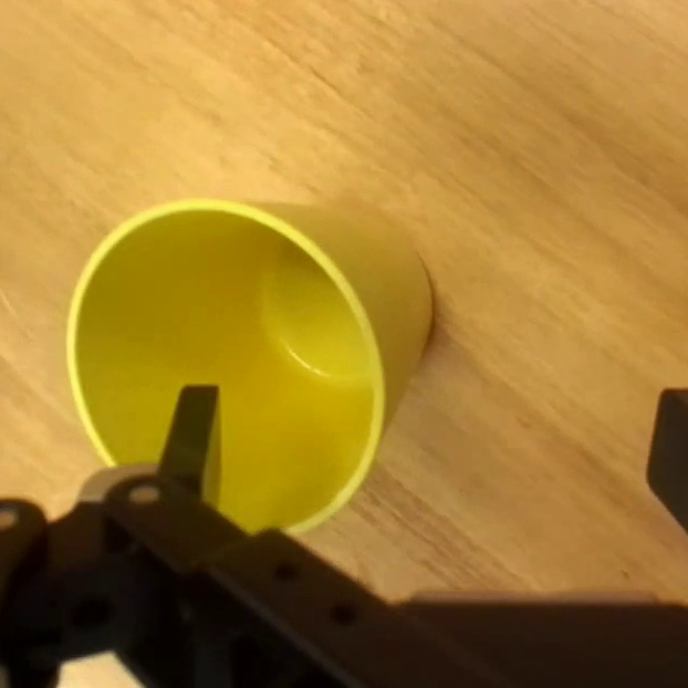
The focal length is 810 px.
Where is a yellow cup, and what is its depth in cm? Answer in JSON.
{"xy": [260, 300], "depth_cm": 25.5}
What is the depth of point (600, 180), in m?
0.211
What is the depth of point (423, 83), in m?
0.224
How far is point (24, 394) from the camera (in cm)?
31.2
